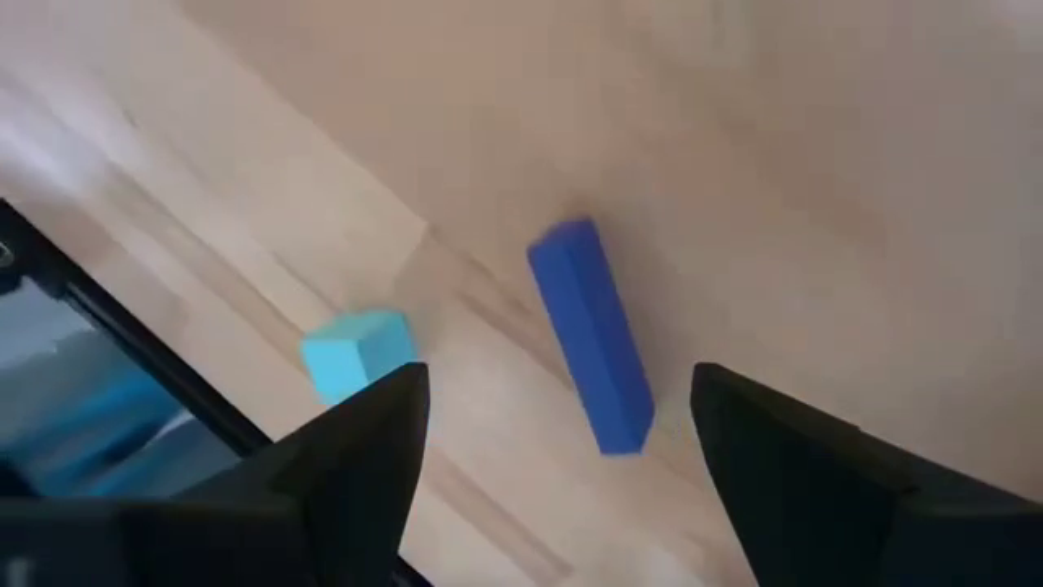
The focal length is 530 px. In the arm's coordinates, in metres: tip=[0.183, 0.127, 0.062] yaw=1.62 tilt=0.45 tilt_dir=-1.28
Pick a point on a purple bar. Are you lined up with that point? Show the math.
Purple bar: pixel (590, 333)
Going straight down, the gripper lands at: (650, 256)
Offset right in the picture ≈ -0.009 m
Offset up in the picture ≈ -0.016 m
Picture right, in the arm's axes = (cos(yaw), sin(yaw)) = (cos(1.62), sin(1.62)) = (-0.049, 0.999)
Picture up, in the arm's axes = (-sin(yaw), cos(yaw)) = (-0.999, -0.049)
Move = offset right * picture right + offset up * picture up = -0.009 * (-0.049, 0.999) + (-0.016) * (-0.999, -0.049) = (0.016, -0.008) m
Goal = tip + move = (0.183, 0.127) + (0.016, -0.008) = (0.199, 0.119) m
Length of the move = sqrt(0.016^2 + (-0.008)^2) = 0.018 m
Lined up (within 0.02 m)? 0.018 < 0.02, so yes
